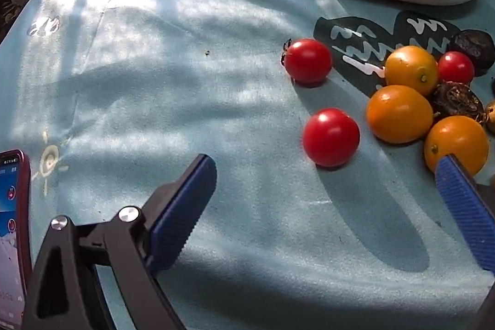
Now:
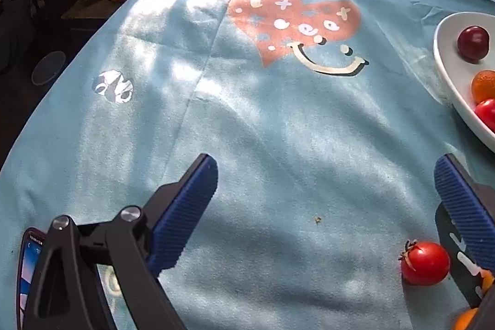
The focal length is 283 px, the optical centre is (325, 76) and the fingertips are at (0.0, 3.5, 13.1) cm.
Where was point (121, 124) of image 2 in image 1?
[51, 46]
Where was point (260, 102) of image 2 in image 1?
out of view
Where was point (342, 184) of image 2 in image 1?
[224, 26]
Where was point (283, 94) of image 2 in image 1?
out of view
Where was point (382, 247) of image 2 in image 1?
[267, 62]
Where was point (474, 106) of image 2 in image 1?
out of view
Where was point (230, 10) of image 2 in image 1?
out of view
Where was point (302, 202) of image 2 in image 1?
[193, 44]
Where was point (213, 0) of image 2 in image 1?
out of view
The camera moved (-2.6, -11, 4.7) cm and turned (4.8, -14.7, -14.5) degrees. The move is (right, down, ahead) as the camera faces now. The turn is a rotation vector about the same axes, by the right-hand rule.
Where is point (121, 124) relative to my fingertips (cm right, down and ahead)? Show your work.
In image 1: (51, 46)
Lens distortion: too large to triangulate
Depth: about 18.8 cm
Right of the camera: about -16.9 cm
Down from the camera: about 4.0 cm
From the fingertips = (right, down, depth) - fingertips = (-16.9, 4.0, 18.8) - (0.0, 3.5, 13.1) = (-16.9, 0.5, 5.7) cm
Between the fingers? no
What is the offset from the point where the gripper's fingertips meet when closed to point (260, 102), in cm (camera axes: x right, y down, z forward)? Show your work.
In image 1: out of view, so can't triangulate
Depth: about 22.9 cm
Right of the camera = (x - centre x) * depth / focal length = (260 - 325) * 22.9 / 283 = -5.3 cm
Down from the camera = (y - centre y) * depth / focal length = (102 - 76) * 22.9 / 283 = 2.1 cm
From the fingertips = (right, down, depth) - fingertips = (-5.3, 2.1, 22.9) - (0.0, 3.5, 13.1) = (-5.3, -1.4, 9.8) cm
Between the fingers? no
